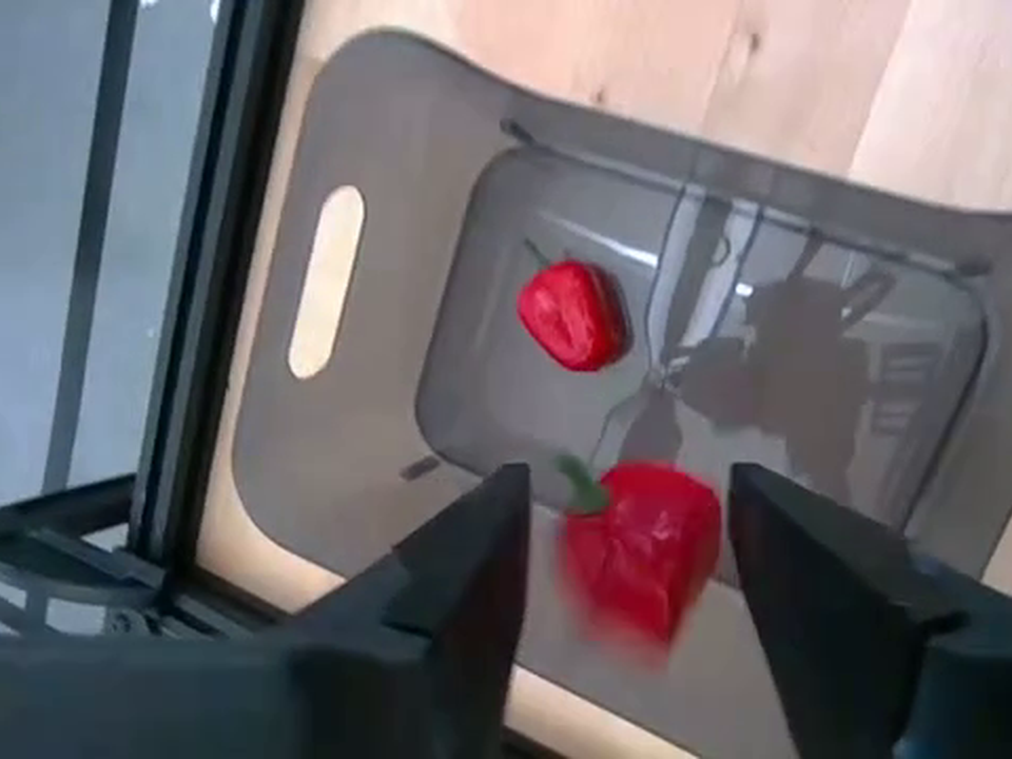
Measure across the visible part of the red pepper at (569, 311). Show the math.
Real span ≈ 3.5 cm
Edges: (548, 268), (598, 368)
Span in the image = √((598 − 548)² + (368 − 268)²) = 112 px
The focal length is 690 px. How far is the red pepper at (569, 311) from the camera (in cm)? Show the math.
Distance = focal length × real span ÷ span in the image = 690 × 3.5 ÷ 112 = 21.6 cm
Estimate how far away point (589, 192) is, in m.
0.23
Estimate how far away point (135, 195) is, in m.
1.29
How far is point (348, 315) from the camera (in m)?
0.26
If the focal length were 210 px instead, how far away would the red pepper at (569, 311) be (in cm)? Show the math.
Distance = focal length × real span ÷ span in the image = 210 × 3.5 ÷ 112 = 6.6 cm
